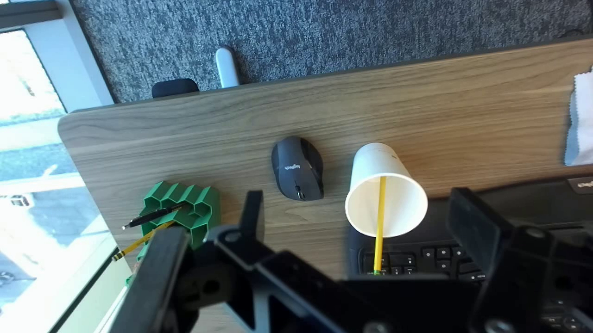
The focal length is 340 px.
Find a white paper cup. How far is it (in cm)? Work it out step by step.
Position in the image: (377, 162)
Endpoints: (347, 218), (407, 172)
Size in pixels = √((407 - 347)² + (218 - 172)²) = 76 px
Real size ≈ 8.6 cm
Distance = focal length · real size / size in pixels = 340 · 8.6 / 76 = 38.5 cm
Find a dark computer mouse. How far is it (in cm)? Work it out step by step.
Position in the image: (297, 163)
Endpoints: (296, 136), (298, 200)
Size in pixels = √((298 - 296)² + (200 - 136)²) = 64 px
Real size ≈ 9.0 cm
Distance = focal length · real size / size in pixels = 340 · 9.0 / 64 = 47.8 cm
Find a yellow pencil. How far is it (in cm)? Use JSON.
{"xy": [380, 218], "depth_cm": 41.5}
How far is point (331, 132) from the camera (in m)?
0.468
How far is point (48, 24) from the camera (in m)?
1.197
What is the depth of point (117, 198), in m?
0.565
